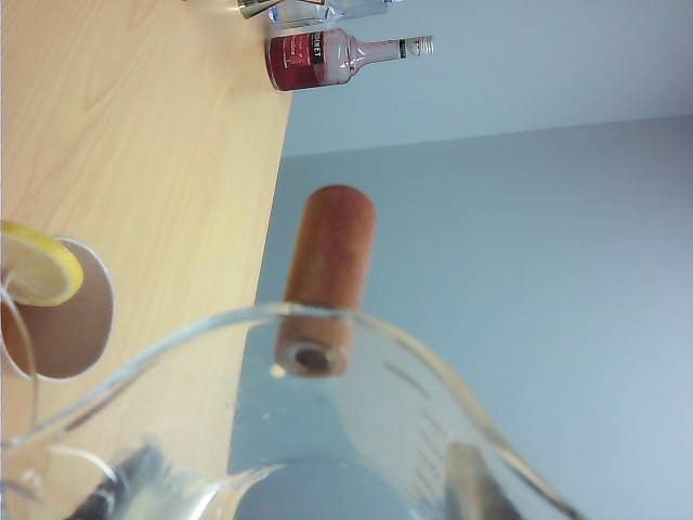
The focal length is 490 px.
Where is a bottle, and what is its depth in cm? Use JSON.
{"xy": [304, 60], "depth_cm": 81.0}
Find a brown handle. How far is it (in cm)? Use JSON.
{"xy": [330, 248], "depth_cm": 10.3}
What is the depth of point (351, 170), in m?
2.213
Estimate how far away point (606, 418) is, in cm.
138.3
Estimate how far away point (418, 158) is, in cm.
214.8
